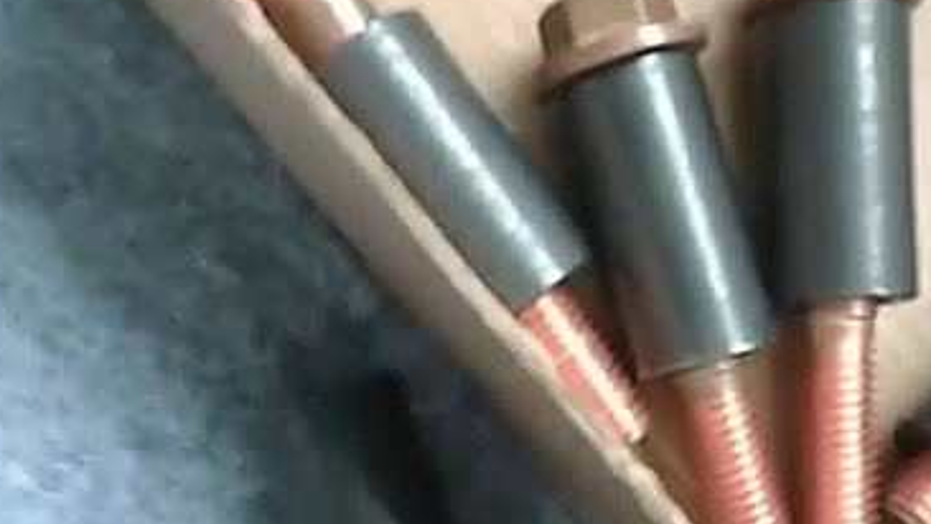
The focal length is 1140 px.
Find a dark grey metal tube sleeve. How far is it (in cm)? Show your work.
Pixel: (395, 80)
Endpoints: (362, 36), (553, 287)
Size in the image = √((553 − 362)² + (287 − 36)²) = 315 px
True size ≈ 3.3 cm
Distance from the camera = focal length × true size ÷ size in the image = 1140 × 3.3 ÷ 315 = 11.9 cm
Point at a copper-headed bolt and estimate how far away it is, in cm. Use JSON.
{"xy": [838, 54], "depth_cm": 12.7}
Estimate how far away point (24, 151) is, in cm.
13.4
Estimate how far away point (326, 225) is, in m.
0.14
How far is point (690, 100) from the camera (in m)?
0.13
